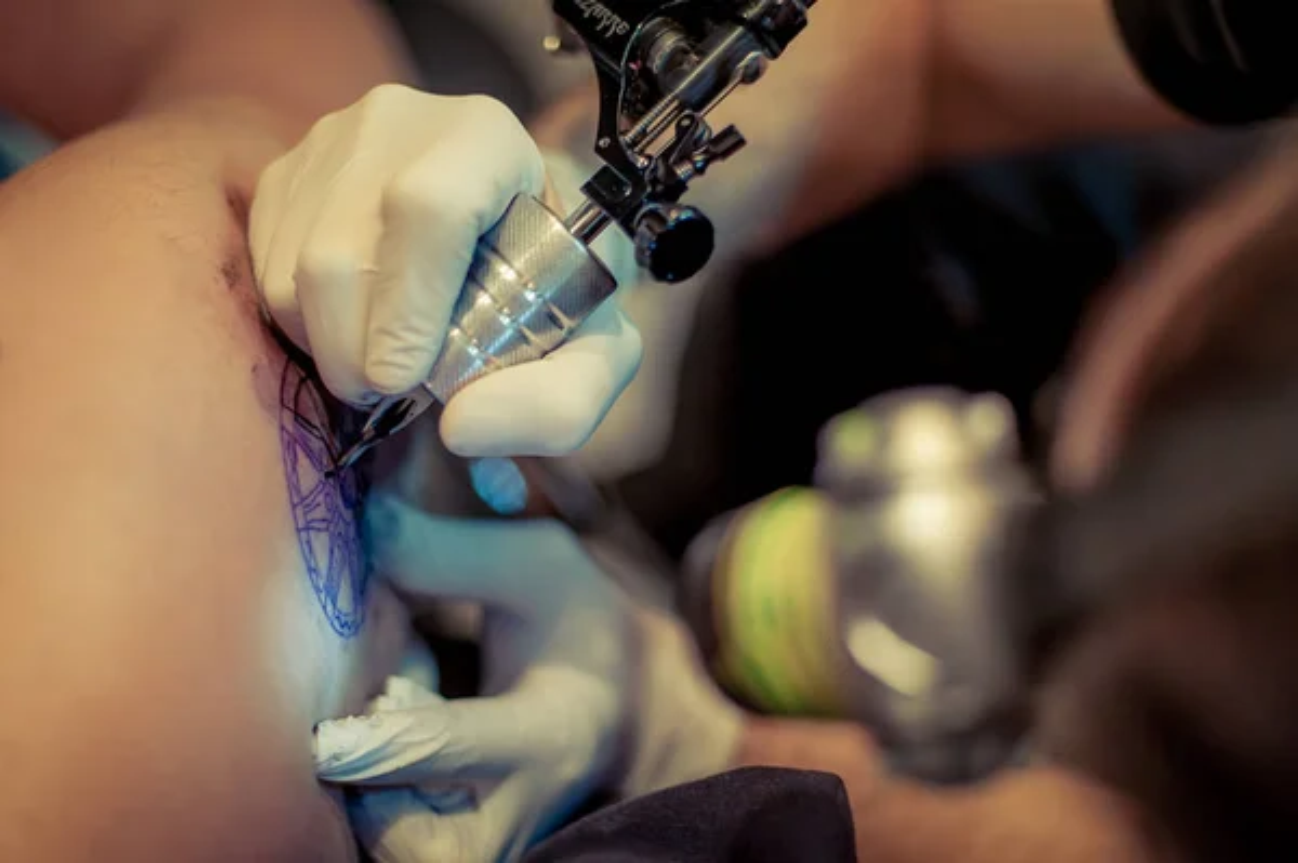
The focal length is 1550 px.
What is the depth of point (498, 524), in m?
0.42
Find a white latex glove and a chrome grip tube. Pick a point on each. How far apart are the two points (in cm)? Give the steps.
White latex glove: pixel (412, 267), depth ≈ 32.5 cm
Chrome grip tube: pixel (509, 306), depth ≈ 33.4 cm
Difference in the image plane ≈ 2.1 cm
Depth difference = 33.4 − 32.5 = 0.9 cm
Total distance = √(difference in the image plane² + depth difference²) = √(2.1² + 0.9²) = 2.3 cm
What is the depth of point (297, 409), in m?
0.36
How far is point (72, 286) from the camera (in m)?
0.33
